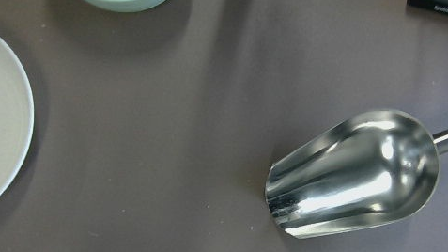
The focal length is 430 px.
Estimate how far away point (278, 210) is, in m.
0.385
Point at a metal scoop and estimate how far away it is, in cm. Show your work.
Pixel: (367, 174)
Edge pixels: (385, 110), (423, 205)
Size in the image = √((423 - 385)² + (205 - 110)²) = 102 px
True size ≈ 8.7 cm
Depth = focal length × true size / size in the image = 430 × 8.7 / 102 = 36.7 cm
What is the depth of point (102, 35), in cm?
40.6
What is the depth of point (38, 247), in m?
0.374
